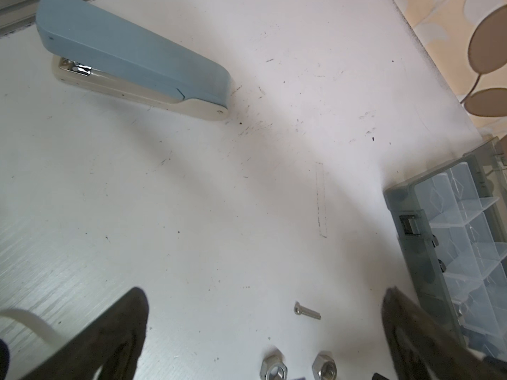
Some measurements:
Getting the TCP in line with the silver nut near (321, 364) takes 61 mm right and 200 mm down.
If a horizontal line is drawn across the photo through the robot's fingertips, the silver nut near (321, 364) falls below it.
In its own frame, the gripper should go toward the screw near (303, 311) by 43 mm right and 163 mm down.
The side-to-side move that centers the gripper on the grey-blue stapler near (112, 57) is 113 mm left.
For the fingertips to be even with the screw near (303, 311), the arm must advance 105 mm.
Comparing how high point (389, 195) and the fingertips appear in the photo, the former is higher.
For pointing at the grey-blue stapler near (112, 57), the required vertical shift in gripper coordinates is up.
